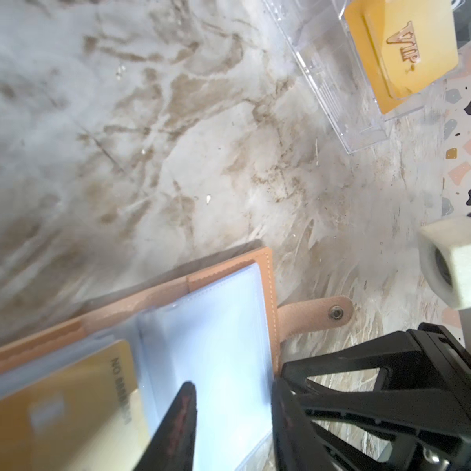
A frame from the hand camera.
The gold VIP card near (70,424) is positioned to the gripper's left.
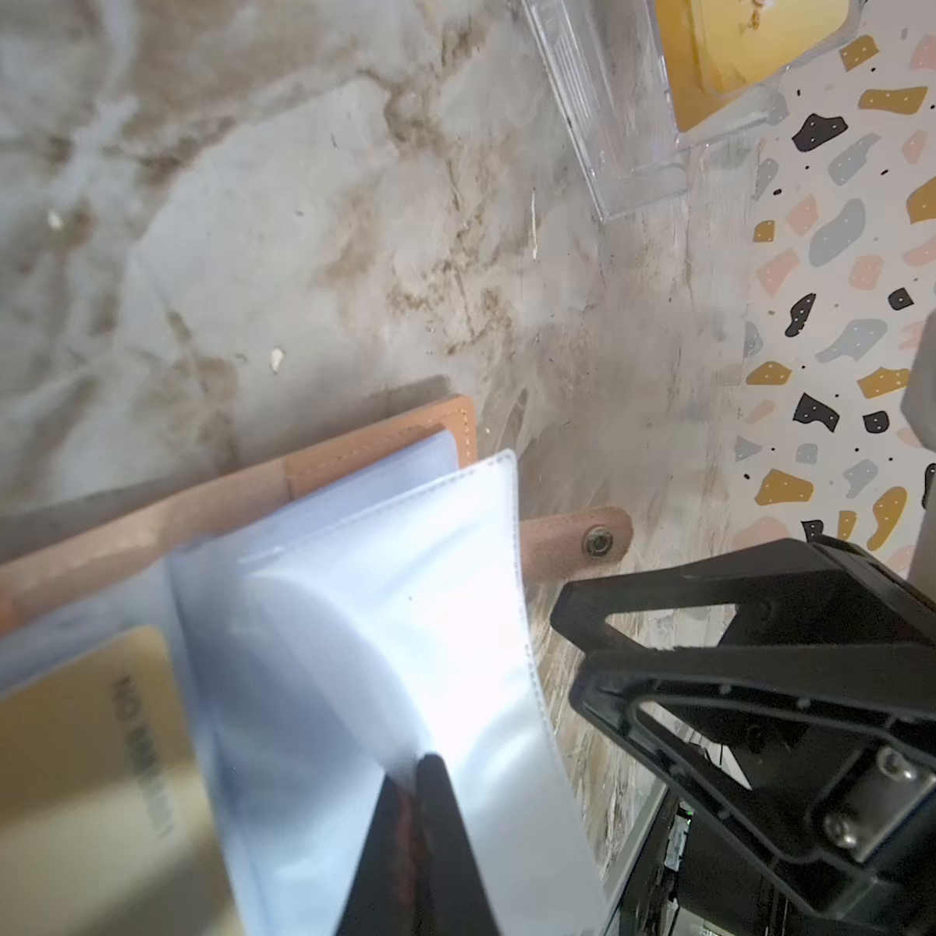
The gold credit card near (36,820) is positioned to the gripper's left.
